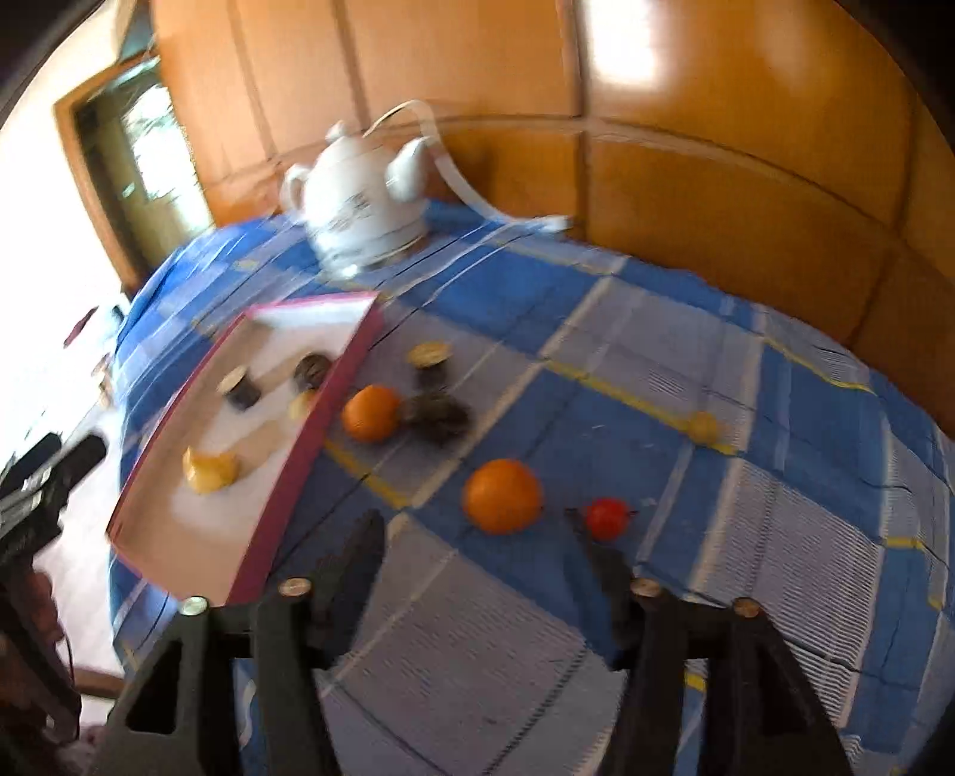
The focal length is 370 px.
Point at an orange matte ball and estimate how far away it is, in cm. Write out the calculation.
Pixel: (370, 413)
Endpoints: (350, 437), (395, 392)
Size in the image = √((395 − 350)² + (437 − 392)²) = 64 px
Real size ≈ 4.3 cm
Depth = focal length × real size / size in the image = 370 × 4.3 / 64 = 24.9 cm
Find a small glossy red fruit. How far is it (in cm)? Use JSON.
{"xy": [608, 519], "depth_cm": 18.4}
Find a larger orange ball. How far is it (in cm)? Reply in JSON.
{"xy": [503, 495], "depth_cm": 18.6}
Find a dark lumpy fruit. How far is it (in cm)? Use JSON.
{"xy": [436, 415], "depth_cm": 22.3}
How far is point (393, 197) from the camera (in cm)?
36.9
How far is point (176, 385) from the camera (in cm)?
34.5
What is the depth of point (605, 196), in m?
0.37
